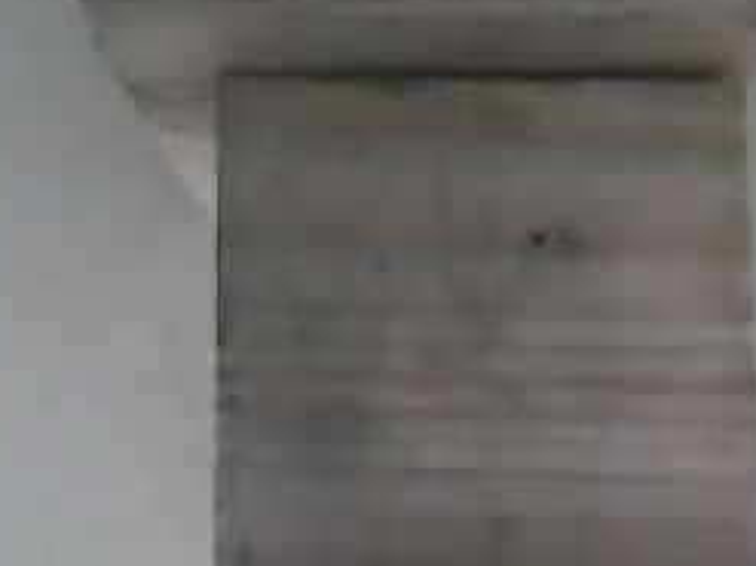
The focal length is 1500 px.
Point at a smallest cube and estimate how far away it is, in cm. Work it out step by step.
Pixel: (488, 304)
Endpoints: (218, 339), (751, 339)
Size in pixels = 751 − 218 = 533 px
Real size ≈ 4.8 cm
Depth = focal length × real size / size in pixels = 1500 × 4.8 / 533 = 13.5 cm
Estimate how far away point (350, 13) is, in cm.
12.8
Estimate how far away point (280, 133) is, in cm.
13.6
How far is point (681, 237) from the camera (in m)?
0.138
